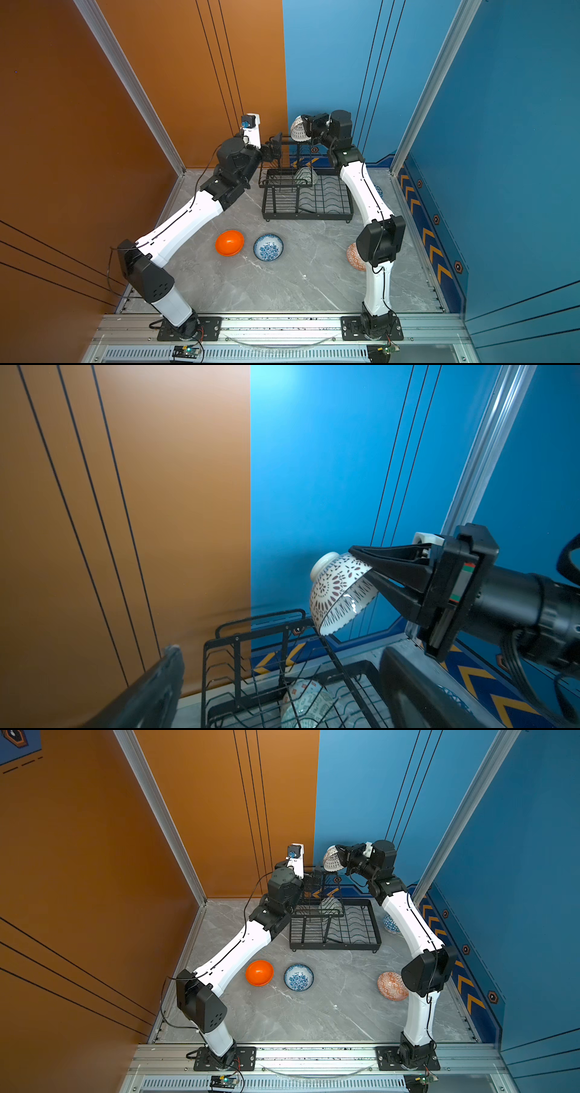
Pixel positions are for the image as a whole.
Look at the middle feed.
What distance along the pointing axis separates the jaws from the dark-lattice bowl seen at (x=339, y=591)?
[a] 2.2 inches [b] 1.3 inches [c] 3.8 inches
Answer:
c
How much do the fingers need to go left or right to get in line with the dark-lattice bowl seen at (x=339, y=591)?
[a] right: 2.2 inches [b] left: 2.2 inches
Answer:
a
